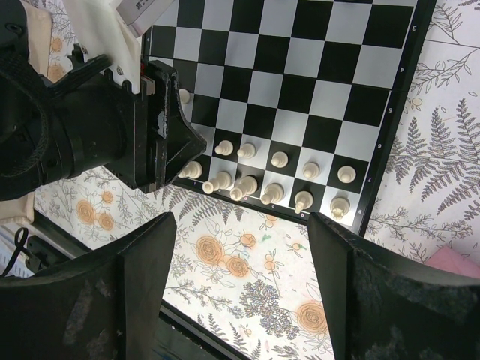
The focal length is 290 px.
The white pawn at (222, 181) is located 168 millimetres from the end effector's fingertips.
The horizontal offset in the image from the tool tip to the board at (305, 79) is 61 millimetres to the right.
The distance separating the cream-white rook at (247, 185) from the fingertips is 156 millimetres.
Depth-wise, along the approach, the board at (305, 79) lies in front of the fingers by 168 millimetres.
